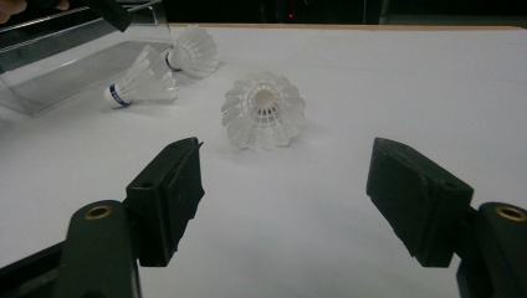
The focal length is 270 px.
Prompt: how wide would u say the white shuttlecock located at (x=264, y=106) is
Roughly is fine.
Response: 64 mm

